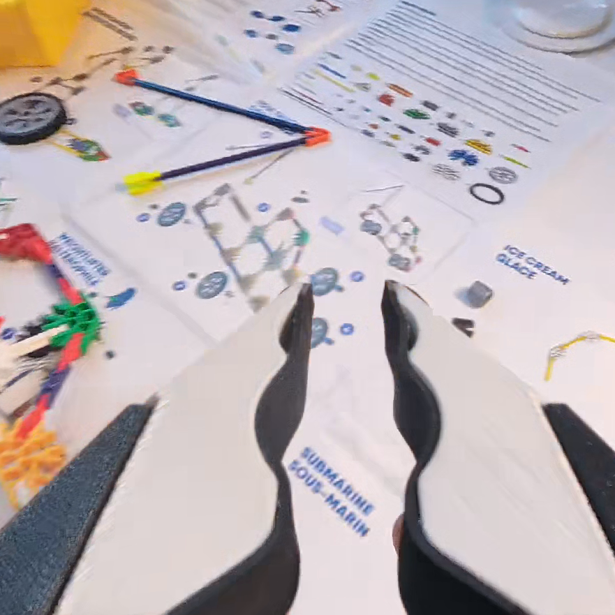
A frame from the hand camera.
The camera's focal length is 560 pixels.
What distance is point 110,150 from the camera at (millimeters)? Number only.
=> 353
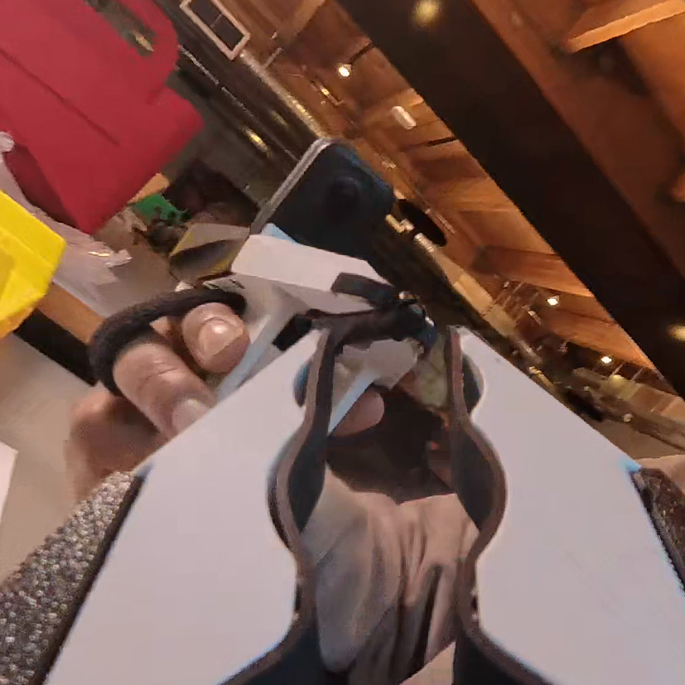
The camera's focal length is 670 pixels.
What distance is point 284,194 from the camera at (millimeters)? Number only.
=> 306
